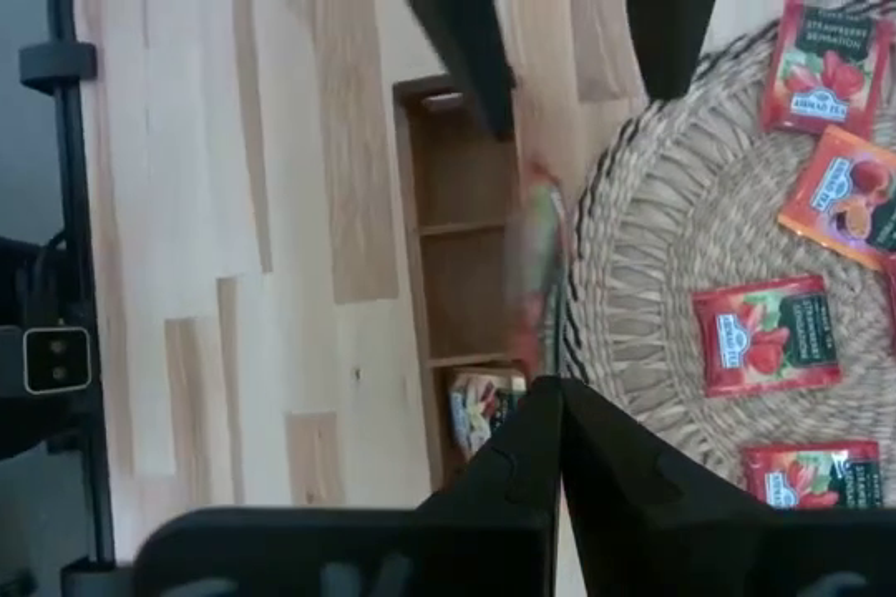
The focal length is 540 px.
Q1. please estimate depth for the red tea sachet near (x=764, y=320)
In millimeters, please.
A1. 321 millimeters.

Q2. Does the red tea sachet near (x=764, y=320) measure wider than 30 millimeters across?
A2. Yes.

